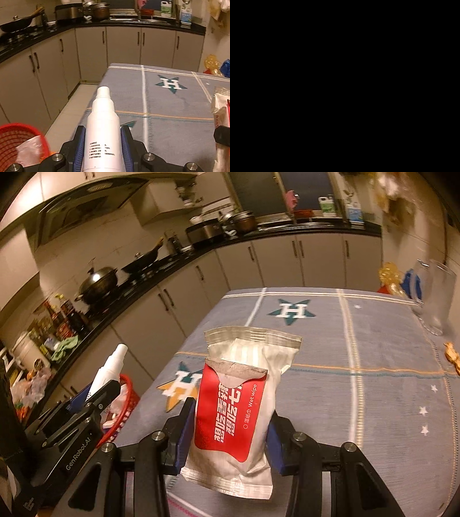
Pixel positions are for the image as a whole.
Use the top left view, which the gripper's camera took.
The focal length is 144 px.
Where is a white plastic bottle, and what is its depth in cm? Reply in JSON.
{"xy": [102, 142], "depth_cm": 9.6}
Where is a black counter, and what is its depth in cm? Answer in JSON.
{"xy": [11, 42], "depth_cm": 82.2}
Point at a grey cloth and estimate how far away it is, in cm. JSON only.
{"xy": [174, 105], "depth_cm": 32.6}
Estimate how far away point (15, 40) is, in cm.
84.9
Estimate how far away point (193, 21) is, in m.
1.364
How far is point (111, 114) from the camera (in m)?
0.119
